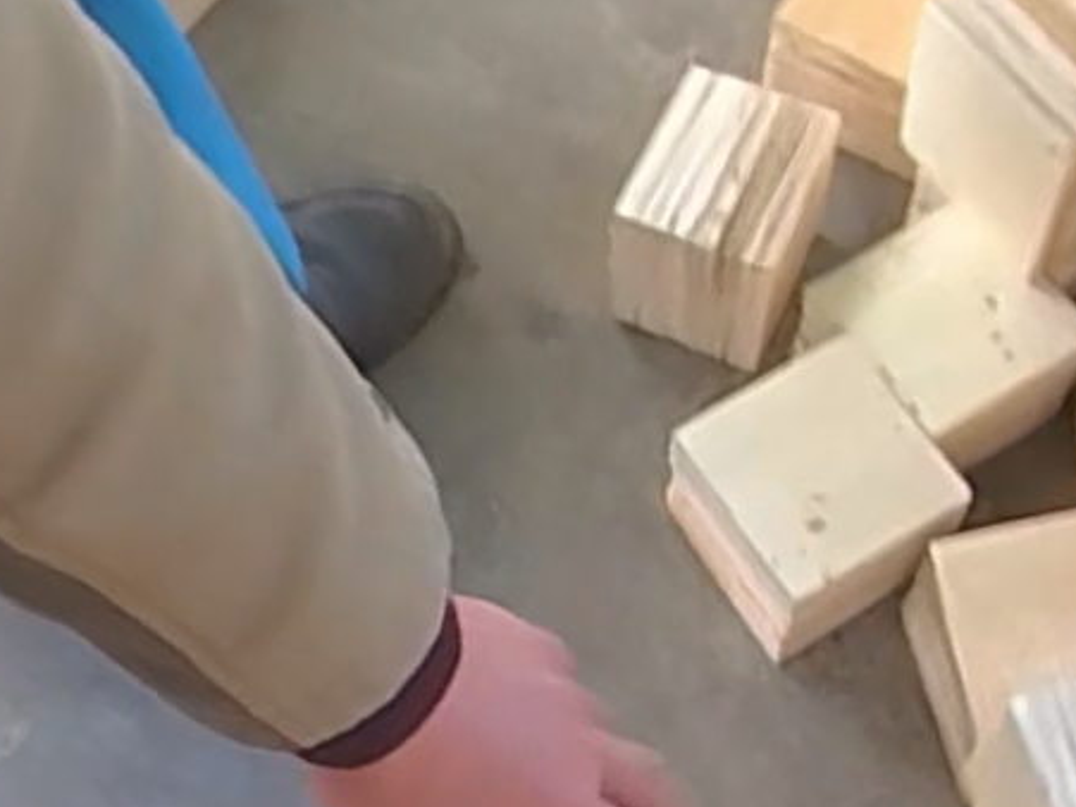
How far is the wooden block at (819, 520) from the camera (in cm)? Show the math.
Opposite edges: (699, 562), (912, 415)
True span ≈ 11.7 cm
Apparent span = √((912 − 699)² + (562 − 415)²) = 259 px
Focal length ≈ 1490 px
Distance = focal length × true span / apparent span = 1490 × 11.7 / 259 = 67.3 cm
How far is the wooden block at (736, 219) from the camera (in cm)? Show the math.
Opposite edges: (770, 88), (668, 342)
True span ≈ 13.5 cm
Apparent span = √((770 − 668)² + (342 − 88)²) = 274 px
Distance = focal length × true span / apparent span = 1490 × 13.5 / 274 = 73.4 cm
